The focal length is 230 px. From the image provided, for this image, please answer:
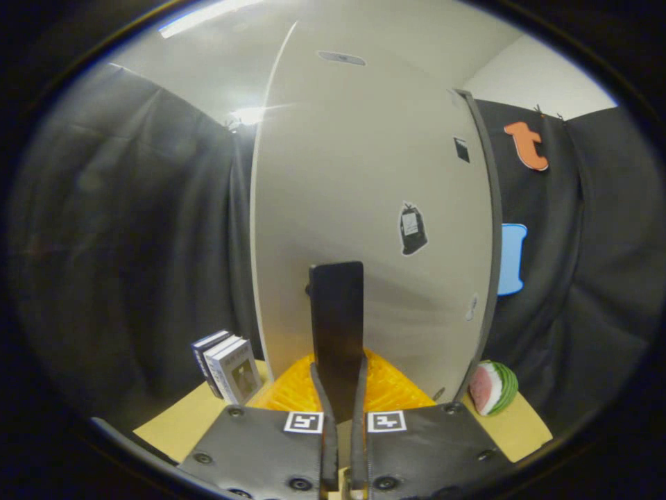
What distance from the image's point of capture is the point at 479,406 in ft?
1.325

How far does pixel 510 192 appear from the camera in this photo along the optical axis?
0.625 metres

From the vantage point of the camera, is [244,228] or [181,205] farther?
[244,228]

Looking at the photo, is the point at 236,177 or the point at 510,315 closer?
the point at 510,315

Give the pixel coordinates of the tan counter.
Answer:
[174, 423]

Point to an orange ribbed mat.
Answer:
(389, 389)

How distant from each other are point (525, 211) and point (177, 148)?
55.68 inches

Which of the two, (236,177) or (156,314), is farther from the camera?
(236,177)

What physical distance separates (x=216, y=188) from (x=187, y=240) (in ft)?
1.089

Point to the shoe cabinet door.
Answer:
(347, 208)

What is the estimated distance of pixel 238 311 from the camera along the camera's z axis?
38.71 inches

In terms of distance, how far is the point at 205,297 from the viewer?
86.5 centimetres

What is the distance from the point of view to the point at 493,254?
0.298 metres

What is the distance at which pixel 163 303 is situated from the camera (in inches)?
25.96

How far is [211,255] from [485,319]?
1.024m

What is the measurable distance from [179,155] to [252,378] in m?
1.029

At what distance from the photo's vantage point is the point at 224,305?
0.950 meters

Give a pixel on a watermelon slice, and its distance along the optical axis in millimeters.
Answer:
(493, 386), 417 millimeters

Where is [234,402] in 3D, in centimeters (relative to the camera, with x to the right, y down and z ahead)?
(-31.9, 53.6, 50.4)

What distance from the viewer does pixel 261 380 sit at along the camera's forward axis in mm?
693

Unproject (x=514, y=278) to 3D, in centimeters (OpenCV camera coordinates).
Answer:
(67.3, 11.6, 64.3)
